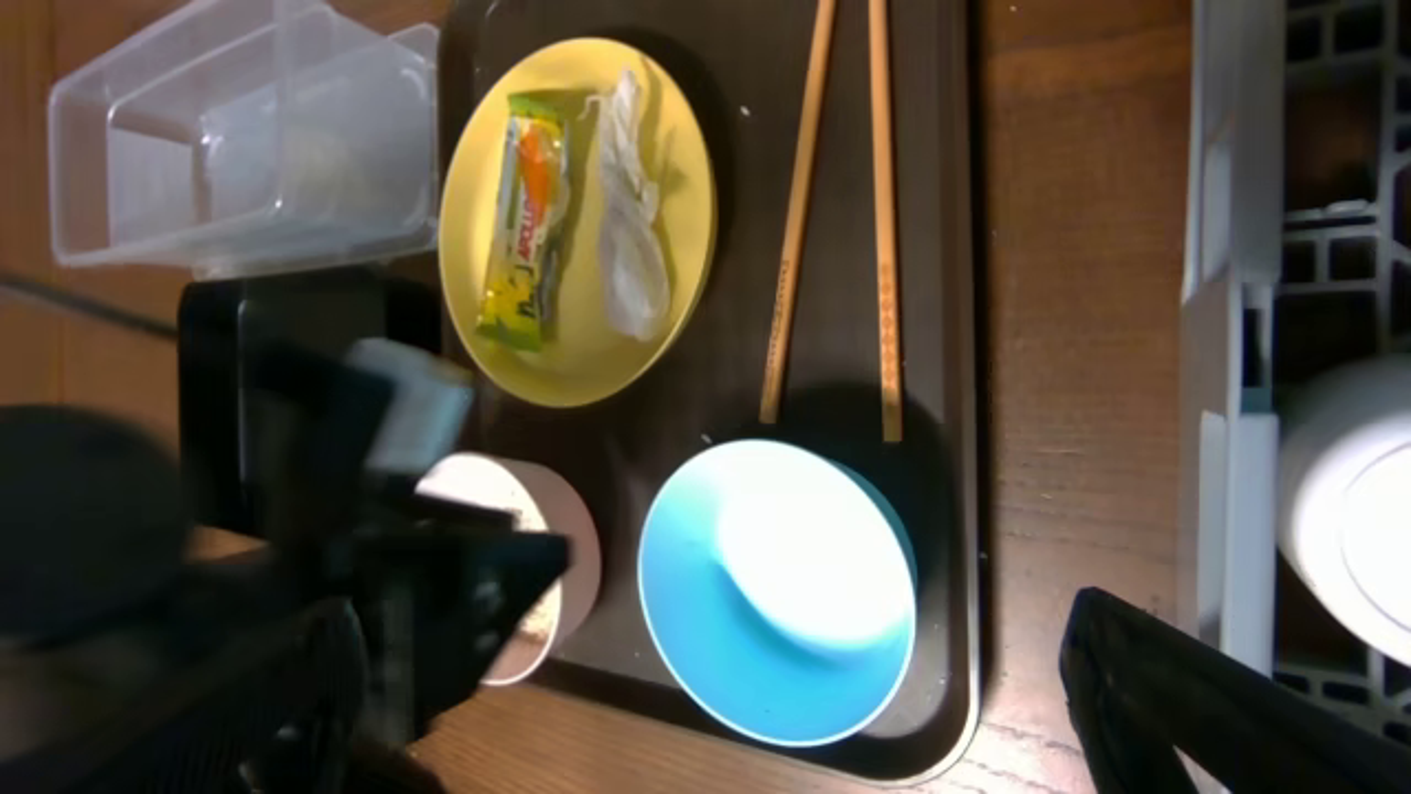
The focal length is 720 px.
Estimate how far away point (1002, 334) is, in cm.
27.5
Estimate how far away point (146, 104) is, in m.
0.53
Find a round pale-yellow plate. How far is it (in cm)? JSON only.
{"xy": [589, 360], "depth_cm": 37.8}
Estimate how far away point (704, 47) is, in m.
0.34
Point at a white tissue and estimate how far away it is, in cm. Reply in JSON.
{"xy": [629, 250], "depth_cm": 33.6}
